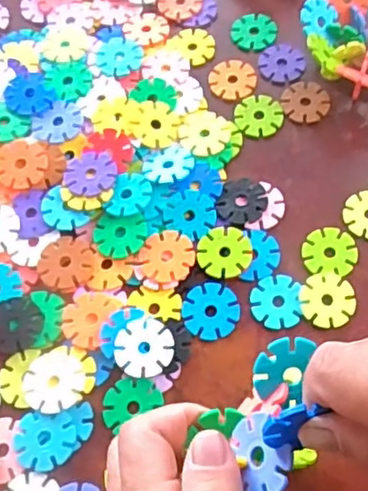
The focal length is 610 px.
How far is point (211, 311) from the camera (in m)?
0.343
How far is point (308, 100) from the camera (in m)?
0.407
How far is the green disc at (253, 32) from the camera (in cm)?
43.2
